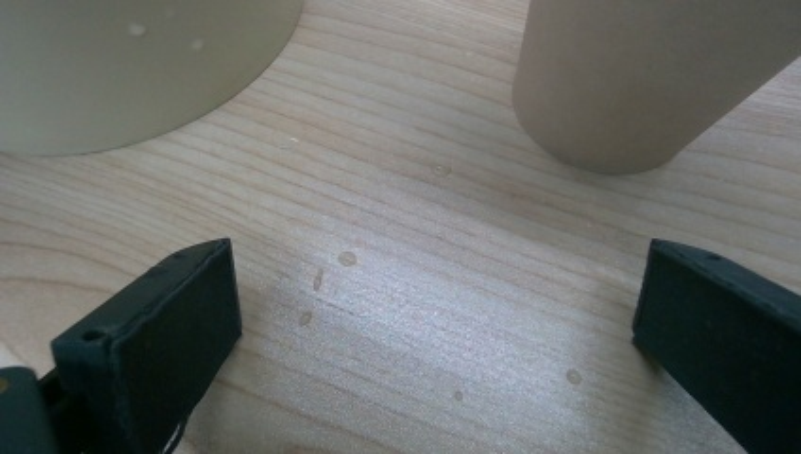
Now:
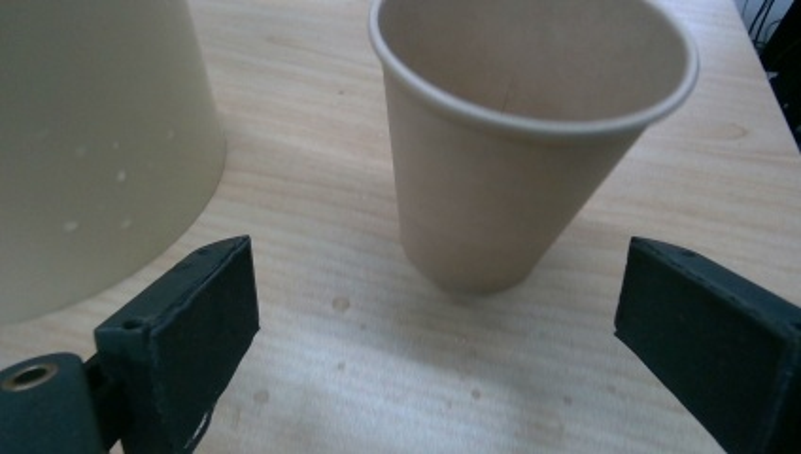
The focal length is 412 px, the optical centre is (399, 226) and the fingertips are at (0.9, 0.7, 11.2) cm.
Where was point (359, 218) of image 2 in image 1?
[463, 76]
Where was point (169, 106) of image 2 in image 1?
out of view
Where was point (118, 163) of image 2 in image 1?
out of view
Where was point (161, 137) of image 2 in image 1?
out of view
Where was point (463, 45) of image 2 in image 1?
out of view
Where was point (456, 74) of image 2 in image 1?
out of view
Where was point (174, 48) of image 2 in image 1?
out of view
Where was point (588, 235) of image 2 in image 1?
[755, 120]
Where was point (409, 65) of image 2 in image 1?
out of view
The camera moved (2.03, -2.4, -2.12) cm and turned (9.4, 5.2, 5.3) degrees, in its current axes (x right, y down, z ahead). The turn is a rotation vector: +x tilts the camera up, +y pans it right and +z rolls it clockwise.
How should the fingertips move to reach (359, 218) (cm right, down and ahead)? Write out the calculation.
Match in image 1: (463, 76)
Lens distortion: small
With the camera's turn undone = (463, 76) rotated by (-9.4, -5.2, -5.3) degrees = (413, 146)
Parallax in y = 146 − 218 = -72 px
Pixels from centre = 146 − 226 = -80 px
Depth = (focal length × move down − pixels from centre × move ahead) / parallax = (412 × (-2.4) − (-80) × (-2.12)) / (-72) = (-988.8 − 169.6) / (-72) = -1158.4 / (-72) = 16.1 cm
Right of the camera = (x − centre x) × depth / focal length = (359 − 399) × 16.1 / 412 = -1.6 cm
Down from the camera = (y − centre y) × depth / focal length = (218 − 226) × 16.1 / 412 = -0.3 cm
Offset = (right, down, depth) − fingertips = (-1.6, -0.3, 16.1) − (0.9, 0.7, 11.2) = (-2.5, -1.0, 4.9) cm
Is that point where the fingertips would close? no
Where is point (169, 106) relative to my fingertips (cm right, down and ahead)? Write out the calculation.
Match in image 1: out of view, so can't triangulate
Depth by eye ≈ 13.2 cm
Right of the camera = (x − centre x) × depth / focal length = (169 − 399) × 13.2 / 412 = -7.4 cm
Down from the camera = (y − centre y) × depth / focal length = (106 − 226) × 13.2 / 412 = -3.8 cm
Offset = (right, down, depth) − fingertips = (-7.4, -3.8, 13.2) − (0.9, 0.7, 11.2) = (-8.3, -4.5, 2.0) cm
Is that point where the fingertips would close? no
